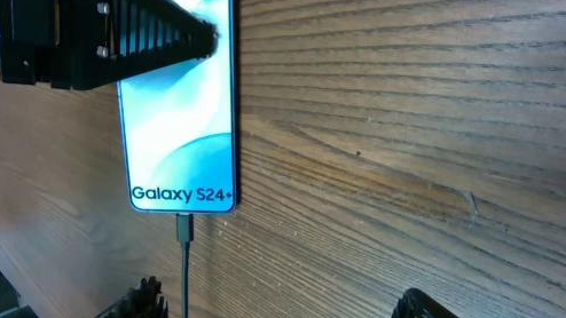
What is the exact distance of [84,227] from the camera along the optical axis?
433 mm

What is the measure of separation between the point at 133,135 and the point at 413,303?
0.721 ft

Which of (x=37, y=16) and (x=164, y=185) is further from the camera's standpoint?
(x=164, y=185)

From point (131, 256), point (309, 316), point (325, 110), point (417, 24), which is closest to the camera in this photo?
point (417, 24)

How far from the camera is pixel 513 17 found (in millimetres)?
150

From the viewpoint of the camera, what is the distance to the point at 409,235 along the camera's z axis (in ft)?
0.62

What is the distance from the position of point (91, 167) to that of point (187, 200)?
0.19 metres

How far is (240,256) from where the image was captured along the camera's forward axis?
0.27 m

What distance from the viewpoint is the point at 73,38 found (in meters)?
0.18

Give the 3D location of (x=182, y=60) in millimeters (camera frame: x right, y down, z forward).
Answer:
(-58, -57, 218)

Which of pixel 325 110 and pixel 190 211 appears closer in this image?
pixel 325 110

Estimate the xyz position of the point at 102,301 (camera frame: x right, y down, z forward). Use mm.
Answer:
(-214, 169, 436)

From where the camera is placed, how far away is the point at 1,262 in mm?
700

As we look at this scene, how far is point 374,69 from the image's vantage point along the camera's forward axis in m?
0.19

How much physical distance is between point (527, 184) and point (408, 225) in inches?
2.26

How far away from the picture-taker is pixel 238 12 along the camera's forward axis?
23.7 cm

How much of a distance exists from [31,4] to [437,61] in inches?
7.12

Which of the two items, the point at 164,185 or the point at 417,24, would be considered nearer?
the point at 417,24

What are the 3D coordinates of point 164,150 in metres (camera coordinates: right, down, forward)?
(-0.081, -0.006, 0.255)

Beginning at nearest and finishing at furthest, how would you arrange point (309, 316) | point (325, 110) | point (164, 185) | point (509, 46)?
1. point (509, 46)
2. point (325, 110)
3. point (309, 316)
4. point (164, 185)

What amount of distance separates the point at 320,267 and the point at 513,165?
12.2cm

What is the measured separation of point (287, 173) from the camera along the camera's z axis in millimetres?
233

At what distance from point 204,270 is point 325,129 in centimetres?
16.6
